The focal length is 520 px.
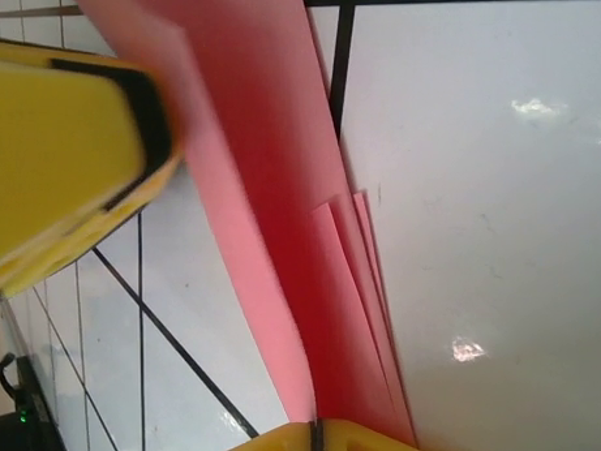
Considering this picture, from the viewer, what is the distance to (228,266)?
117 millimetres

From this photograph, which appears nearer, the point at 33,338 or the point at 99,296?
the point at 99,296

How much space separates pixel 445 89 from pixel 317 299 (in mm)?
41

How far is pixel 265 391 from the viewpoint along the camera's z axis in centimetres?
12.0

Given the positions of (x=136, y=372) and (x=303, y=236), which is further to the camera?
(x=136, y=372)

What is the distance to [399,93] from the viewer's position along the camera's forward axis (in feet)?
0.256

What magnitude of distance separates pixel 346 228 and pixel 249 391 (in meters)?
0.061

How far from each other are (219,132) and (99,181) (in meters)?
0.027

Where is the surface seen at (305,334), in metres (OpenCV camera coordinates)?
(0.001, 0.020, 0.094)

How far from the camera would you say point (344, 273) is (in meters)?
0.087

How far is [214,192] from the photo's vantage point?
0.354ft

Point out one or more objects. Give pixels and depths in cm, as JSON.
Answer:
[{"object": "layered paper", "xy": [270, 177], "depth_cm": 9.5}]

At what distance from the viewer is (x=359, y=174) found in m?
0.087

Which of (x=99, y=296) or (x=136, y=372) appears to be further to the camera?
(x=99, y=296)

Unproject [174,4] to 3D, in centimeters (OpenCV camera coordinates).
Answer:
(-2.4, -4.2, 10.1)

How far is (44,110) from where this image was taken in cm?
7.4

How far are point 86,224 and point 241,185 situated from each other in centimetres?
2.9

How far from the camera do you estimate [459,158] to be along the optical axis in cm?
7.0
